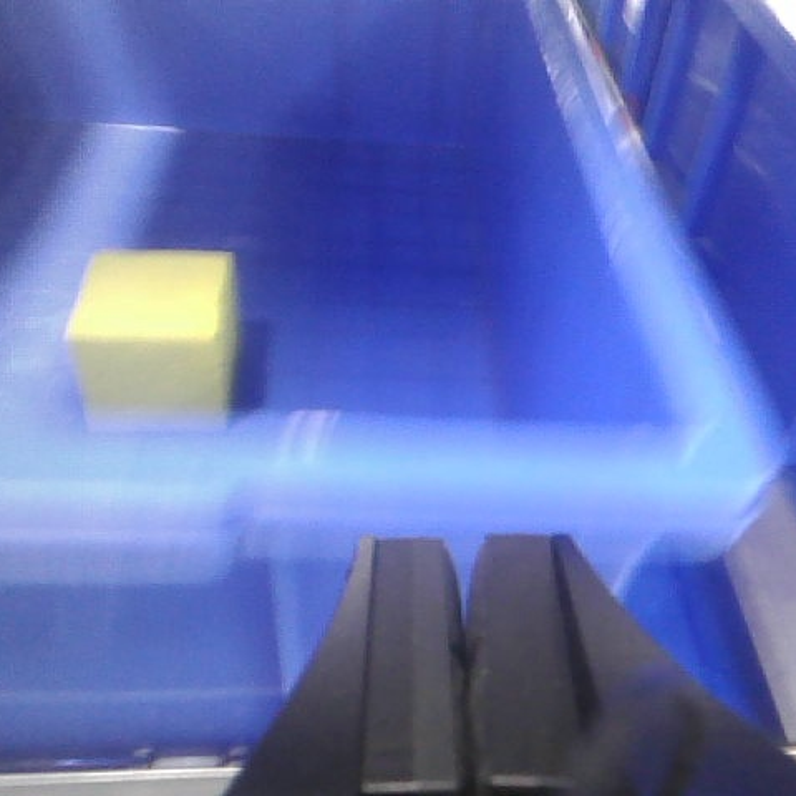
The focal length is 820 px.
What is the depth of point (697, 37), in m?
0.505
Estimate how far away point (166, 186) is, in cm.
52.3
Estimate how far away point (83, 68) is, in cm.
53.5
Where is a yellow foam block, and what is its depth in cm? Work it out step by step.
Location: (151, 332)
Edges: (65, 338), (236, 338)
Span in the image = 236 - 65 = 171 px
True span ≈ 7.2 cm
Distance = focal length · true span / span in the image = 820 · 7.2 / 171 = 34.5 cm
